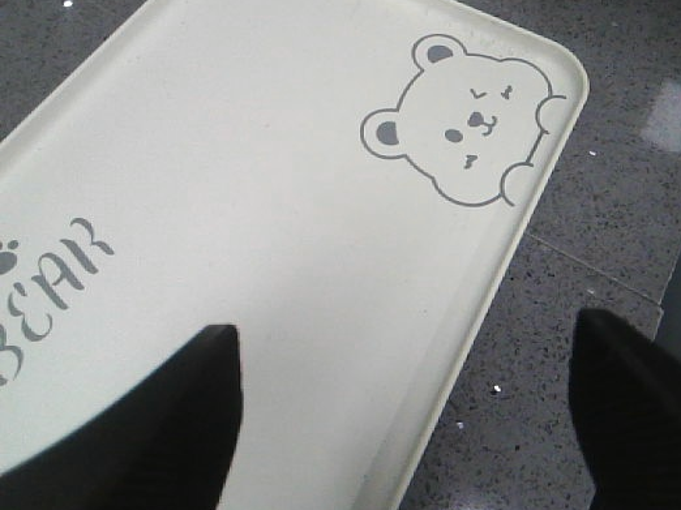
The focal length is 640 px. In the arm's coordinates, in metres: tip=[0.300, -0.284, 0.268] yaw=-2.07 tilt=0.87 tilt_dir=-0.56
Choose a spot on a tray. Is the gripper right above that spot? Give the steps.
Tray: at (305, 153)
Where the gripper would land: (360, 467)
Offset right in the picture ≈ -0.036 m
Offset up in the picture ≈ 0.164 m
Picture right, in the arm's axes = (cos(yaw), sin(yaw)) = (cos(-2.07), sin(-2.07)) = (-0.479, -0.878)
Picture up, in the arm's axes = (-sin(yaw), cos(yaw)) = (0.878, -0.479)
Move = offset right * picture right + offset up * picture up = -0.036 * (-0.479, -0.878) + 0.164 * (0.878, -0.479) = (0.161, -0.047) m
New position = tip + move = (0.300, -0.284) + (0.161, -0.047) = (0.461, -0.331) m
Distance to move = sqrt(0.161^2 + (-0.047)^2) = 0.168 m
Lined up (within 0.02 m)? 0.168 >= 0.02, so no
